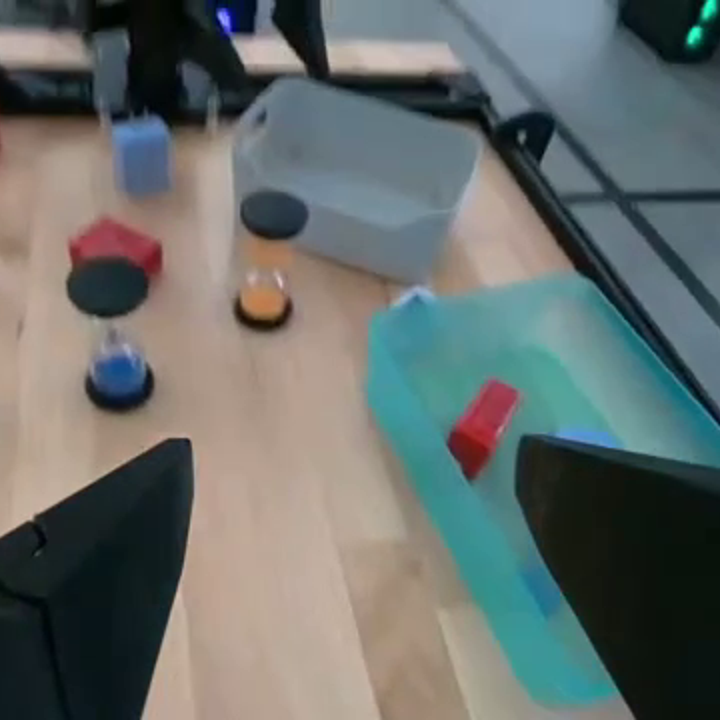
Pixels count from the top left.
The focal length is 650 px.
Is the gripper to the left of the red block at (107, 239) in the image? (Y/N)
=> N
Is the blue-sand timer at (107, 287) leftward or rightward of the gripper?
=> left
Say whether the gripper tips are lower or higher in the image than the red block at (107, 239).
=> lower
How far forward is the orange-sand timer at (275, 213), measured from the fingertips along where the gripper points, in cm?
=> 37.2 centimetres
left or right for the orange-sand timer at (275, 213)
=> left
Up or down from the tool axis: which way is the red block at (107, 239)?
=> down
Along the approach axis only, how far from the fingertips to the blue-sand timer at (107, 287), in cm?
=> 26.8 centimetres
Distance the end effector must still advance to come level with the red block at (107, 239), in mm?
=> 410 millimetres
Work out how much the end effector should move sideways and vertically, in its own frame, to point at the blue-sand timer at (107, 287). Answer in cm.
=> left 12.3 centimetres, then down 3.8 centimetres
